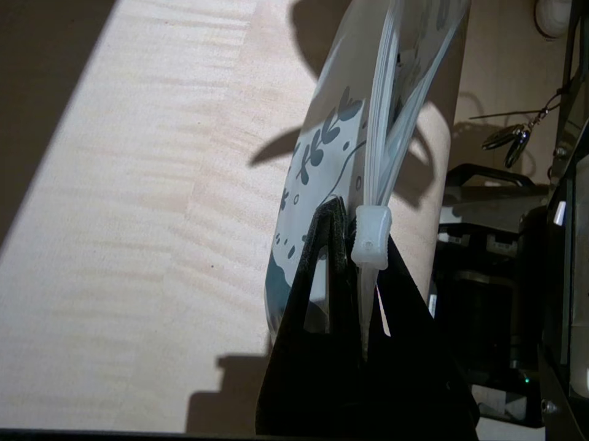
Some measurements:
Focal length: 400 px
Given the point at (545, 35) and the point at (478, 324), return the one farther from the camera.

the point at (545, 35)

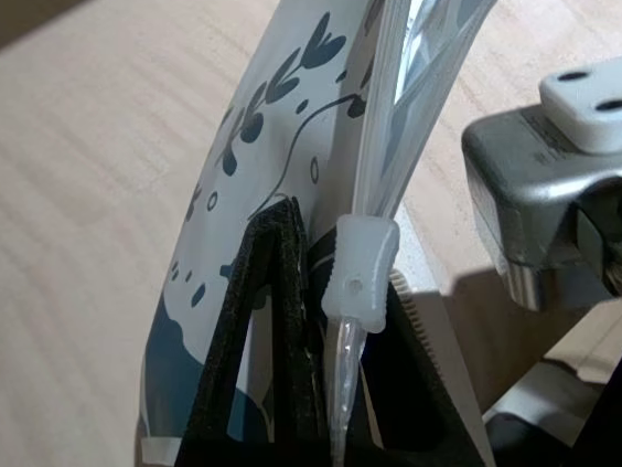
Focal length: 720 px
Given the point at (613, 247) and the point at (121, 83), return the one farther from the camera.

the point at (121, 83)

